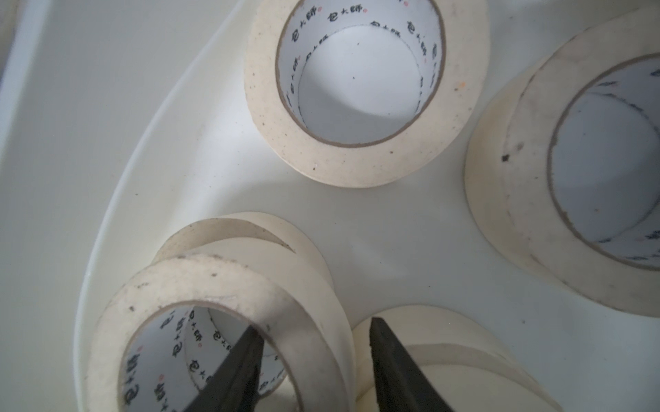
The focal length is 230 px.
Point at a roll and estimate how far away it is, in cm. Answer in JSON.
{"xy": [443, 32], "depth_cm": 10.7}
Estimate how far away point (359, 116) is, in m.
0.15
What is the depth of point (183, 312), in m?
0.12
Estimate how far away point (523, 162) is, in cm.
10.1
